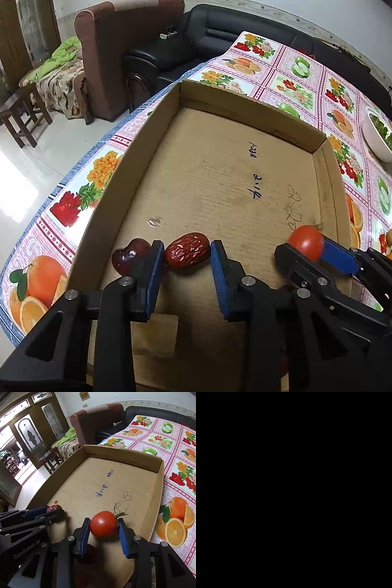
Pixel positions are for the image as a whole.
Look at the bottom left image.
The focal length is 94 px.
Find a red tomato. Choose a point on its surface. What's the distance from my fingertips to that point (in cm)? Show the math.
Where the fingertips would meet: pixel (103, 522), depth ~ 12.9 cm
Red tomato: pixel (103, 524), depth ~ 10.0 cm
Ahead = object depth - fingertip depth = 10.0 - 12.9 = -2.9 cm
Right of the fingertips ~ -0.1 cm
Down from the fingertips ~ -0.6 cm
Distance = sqrt(ahead**2 + right**2 + down**2) = sqrt((-2.9)**2 + (-0.1)**2 + (-0.6)**2) = 3.0 cm
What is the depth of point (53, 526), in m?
0.149
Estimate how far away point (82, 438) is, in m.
1.064
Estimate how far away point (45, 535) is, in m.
0.068
